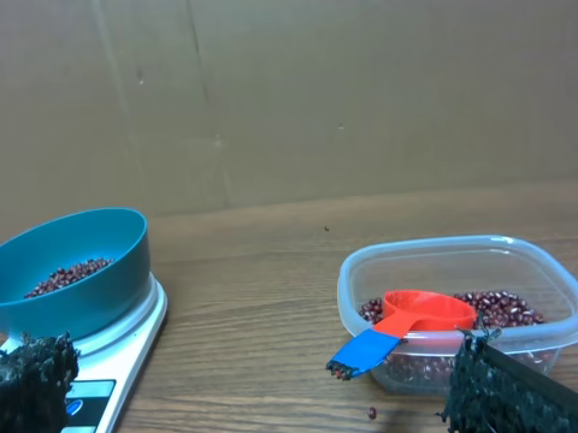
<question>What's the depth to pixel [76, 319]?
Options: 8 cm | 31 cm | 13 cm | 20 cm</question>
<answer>31 cm</answer>
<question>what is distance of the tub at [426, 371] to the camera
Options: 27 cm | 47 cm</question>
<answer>27 cm</answer>
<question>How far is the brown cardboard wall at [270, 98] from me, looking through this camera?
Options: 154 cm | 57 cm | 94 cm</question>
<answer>57 cm</answer>
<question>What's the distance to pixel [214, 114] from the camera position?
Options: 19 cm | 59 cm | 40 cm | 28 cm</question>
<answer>59 cm</answer>
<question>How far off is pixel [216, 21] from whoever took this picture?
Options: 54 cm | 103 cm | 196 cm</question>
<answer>54 cm</answer>
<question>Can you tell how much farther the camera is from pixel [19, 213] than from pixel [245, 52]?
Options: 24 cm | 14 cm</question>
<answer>14 cm</answer>
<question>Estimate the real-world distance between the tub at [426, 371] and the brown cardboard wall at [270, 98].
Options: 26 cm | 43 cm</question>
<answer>43 cm</answer>
